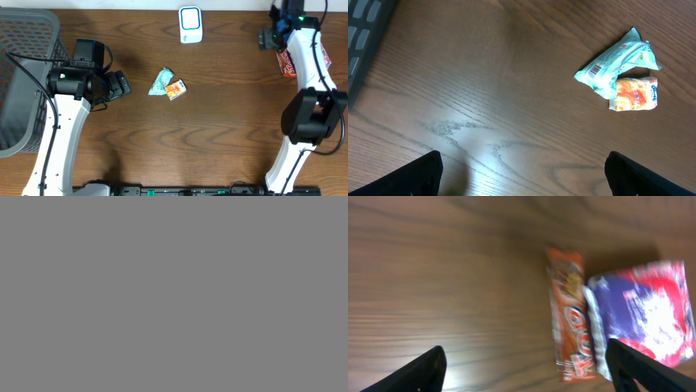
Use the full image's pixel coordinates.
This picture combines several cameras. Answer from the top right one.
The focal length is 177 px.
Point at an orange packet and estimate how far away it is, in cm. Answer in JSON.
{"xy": [634, 93], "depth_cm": 29.0}
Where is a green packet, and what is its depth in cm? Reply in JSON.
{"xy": [617, 61], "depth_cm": 26.6}
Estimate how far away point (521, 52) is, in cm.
28.5
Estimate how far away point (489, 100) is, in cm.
29.3
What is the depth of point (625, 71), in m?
0.284
